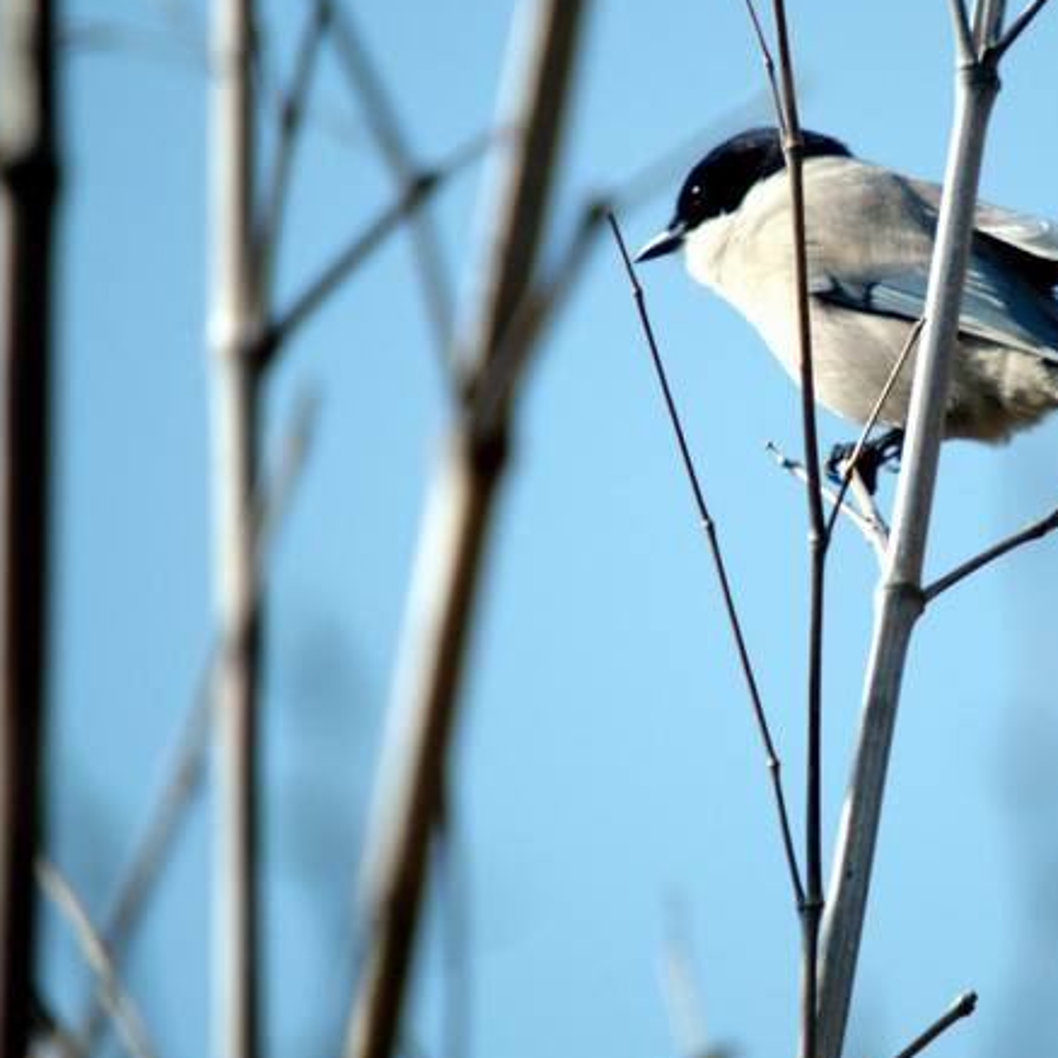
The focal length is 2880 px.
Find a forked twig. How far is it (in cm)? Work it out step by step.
Pixel: (718, 564)
Opposite edges: (617, 221), (805, 897)
Span in the image = sqrt((805 - 617)**2 + (897 - 221)**2) = 702 px
Physical span ~ 27.3 cm
Depth = focal length * physical span / span in the image = 2880 * 27.3 / 702 = 112.0 cm
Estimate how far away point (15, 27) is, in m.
0.805
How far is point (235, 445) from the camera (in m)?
0.854
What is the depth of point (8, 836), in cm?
79.4
